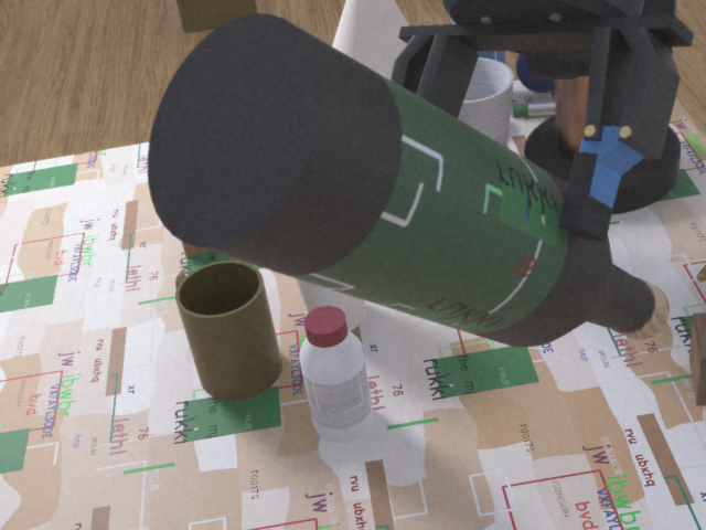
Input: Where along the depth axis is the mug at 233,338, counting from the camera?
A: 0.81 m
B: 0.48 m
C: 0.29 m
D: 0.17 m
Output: A
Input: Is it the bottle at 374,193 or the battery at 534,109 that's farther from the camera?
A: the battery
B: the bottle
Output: A
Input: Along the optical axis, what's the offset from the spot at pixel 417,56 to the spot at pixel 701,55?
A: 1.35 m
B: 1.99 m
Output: B
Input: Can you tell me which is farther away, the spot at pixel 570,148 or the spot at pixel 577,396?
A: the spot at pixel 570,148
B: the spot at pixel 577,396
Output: A
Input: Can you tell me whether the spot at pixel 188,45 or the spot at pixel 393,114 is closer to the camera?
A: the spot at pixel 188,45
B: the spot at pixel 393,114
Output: B
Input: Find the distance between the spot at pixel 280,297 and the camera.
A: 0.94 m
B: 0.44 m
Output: A
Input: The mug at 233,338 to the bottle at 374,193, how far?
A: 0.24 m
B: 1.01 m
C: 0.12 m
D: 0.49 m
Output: D
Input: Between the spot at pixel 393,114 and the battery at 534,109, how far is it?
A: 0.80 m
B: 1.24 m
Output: A
